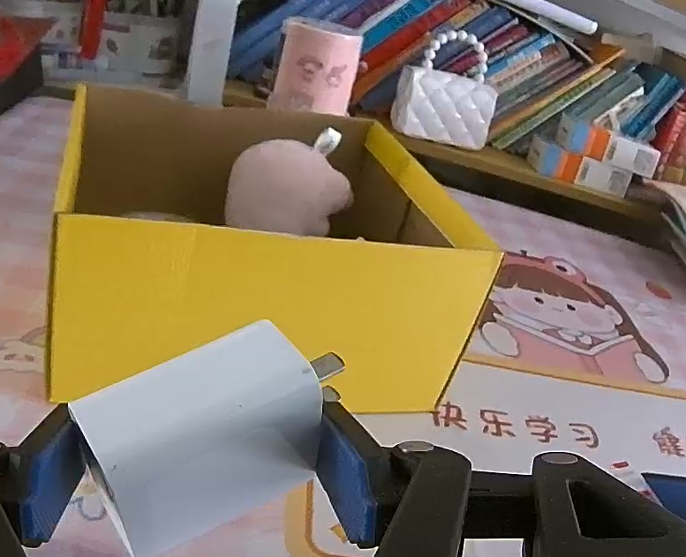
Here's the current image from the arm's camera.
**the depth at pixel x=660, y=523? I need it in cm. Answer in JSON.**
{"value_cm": 8.0}

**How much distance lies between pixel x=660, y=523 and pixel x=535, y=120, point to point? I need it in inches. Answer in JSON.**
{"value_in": 32.9}

